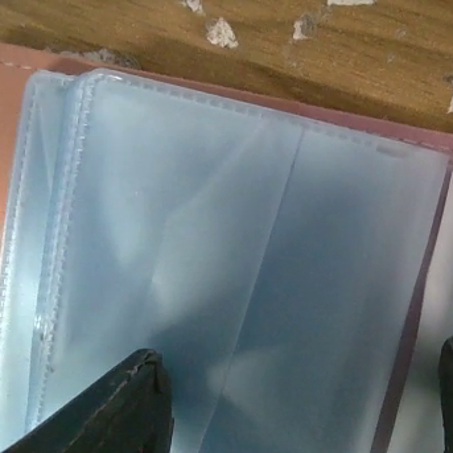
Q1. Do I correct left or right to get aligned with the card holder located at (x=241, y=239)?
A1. left

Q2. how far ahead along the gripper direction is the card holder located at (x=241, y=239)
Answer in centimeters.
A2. 0.7 centimeters

